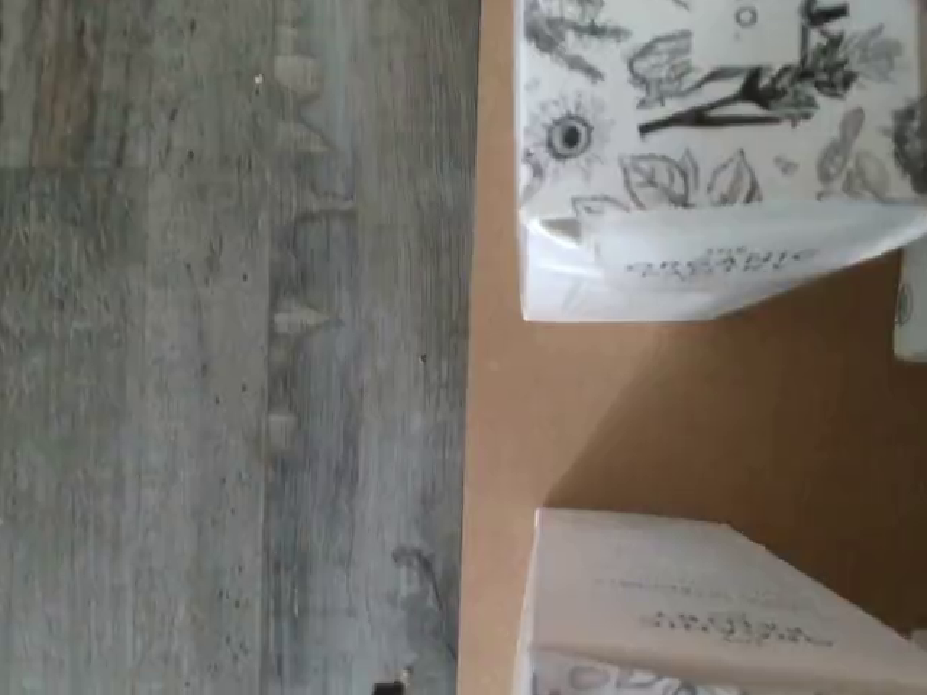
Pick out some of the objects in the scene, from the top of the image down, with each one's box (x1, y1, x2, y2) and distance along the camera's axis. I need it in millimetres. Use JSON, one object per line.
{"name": "brown cardboard sheet", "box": [459, 0, 927, 695], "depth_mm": 301}
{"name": "white floral box", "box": [516, 0, 927, 321], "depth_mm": 122}
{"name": "white floral box", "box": [514, 510, 927, 695], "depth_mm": 155}

